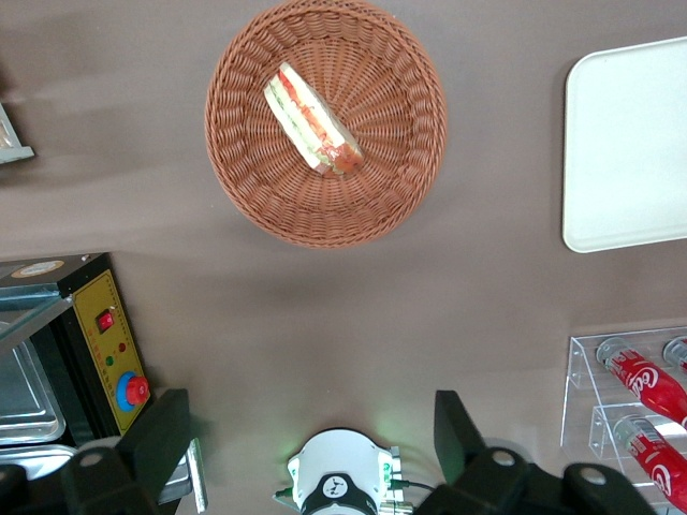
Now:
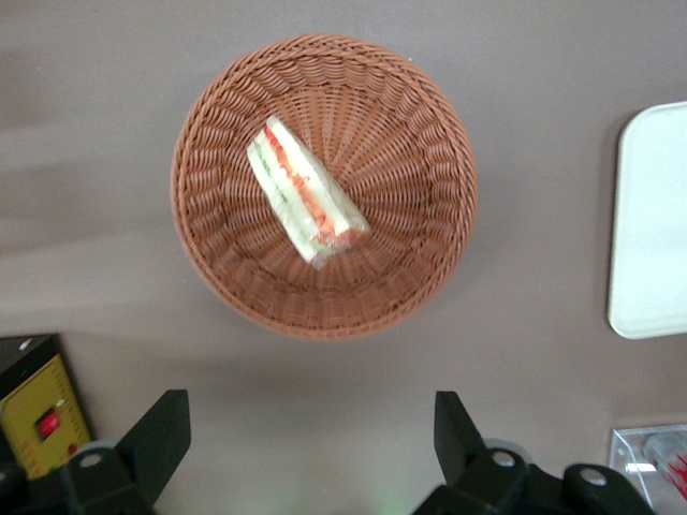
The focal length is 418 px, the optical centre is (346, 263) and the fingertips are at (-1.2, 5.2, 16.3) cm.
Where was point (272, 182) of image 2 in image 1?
[284, 113]
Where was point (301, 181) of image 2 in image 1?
[307, 110]
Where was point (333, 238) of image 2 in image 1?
[332, 150]
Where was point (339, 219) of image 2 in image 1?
[338, 137]
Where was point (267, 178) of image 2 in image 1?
[281, 110]
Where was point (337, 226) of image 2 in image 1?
[336, 141]
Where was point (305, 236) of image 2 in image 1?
[311, 149]
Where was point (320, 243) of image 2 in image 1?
[323, 154]
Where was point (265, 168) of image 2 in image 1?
[279, 104]
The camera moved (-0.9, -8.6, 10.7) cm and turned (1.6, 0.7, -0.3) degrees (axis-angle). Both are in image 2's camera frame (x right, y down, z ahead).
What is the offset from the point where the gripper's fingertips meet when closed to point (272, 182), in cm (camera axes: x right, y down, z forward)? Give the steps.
In image 1: (284, 113)
Lens distortion: small
Corrected for the turn = (284, 113) rotated by (-1.6, -0.7, 0.3) degrees = (280, 125)
Shift in y = 125 − 182 = -57 px
Pixels from centre = 125 − 263 = -138 px
Depth = (focal length × move down − pixels from centre × move ahead) ÷ shift = (418 × (-8.6) − (-138) × 10.7) ÷ (-57) = (-3594.8 − (-1476.6)) ÷ (-57) = -2118.2 ÷ (-57) = 37.2 cm
Right of the camera = (x − centre x) × depth ÷ focal length = (272 − 346) × 37.2 ÷ 418 = -6.6 cm
Down from the camera = (y − centre y) × depth ÷ focal length = (182 − 263) × 37.2 ÷ 418 = -7.2 cm
Offset = (right, down, depth) − fingertips = (-6.6, -7.2, 37.2) − (-1.2, 5.2, 16.3) = (-5.4, -12.4, 20.9) cm
Would closing now pinch that exact spot? no
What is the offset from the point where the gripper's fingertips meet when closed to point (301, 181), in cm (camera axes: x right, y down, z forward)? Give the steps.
In image 1: (307, 110)
Lens distortion: small
Corrected for the turn = (307, 110) rotated by (-1.6, -0.7, 0.3) degrees = (303, 123)
Shift in y = 123 − 181 = -58 px
Pixels from centre = 123 − 263 = -140 px
Depth = (focal length × move down − pixels from centre × move ahead) ÷ shift = (418 × (-8.6) − (-140) × 10.7) ÷ (-58) = (-3594.8 − (-1498)) ÷ (-58) = -2096.8 ÷ (-58) = 36.2 cm
Right of the camera = (x − centre x) × depth ÷ focal length = (301 − 346) × 36.2 ÷ 418 = -3.9 cm
Down from the camera = (y − centre y) × depth ÷ focal length = (181 − 263) × 36.2 ÷ 418 = -7.1 cm
Offset = (right, down, depth) − fingertips = (-3.9, -7.1, 36.2) − (-1.2, 5.2, 16.3) = (-2.7, -12.3, 19.9) cm
Would closing now pinch that exact spot? no
